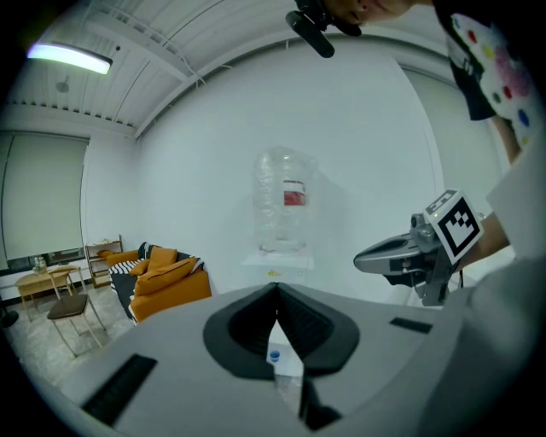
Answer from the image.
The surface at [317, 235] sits 733 mm from the camera.
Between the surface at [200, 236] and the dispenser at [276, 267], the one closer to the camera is the dispenser at [276, 267].
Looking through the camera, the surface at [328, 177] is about 698 mm away.
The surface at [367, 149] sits 605 mm from the camera.
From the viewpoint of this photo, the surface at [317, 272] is 739 mm away.
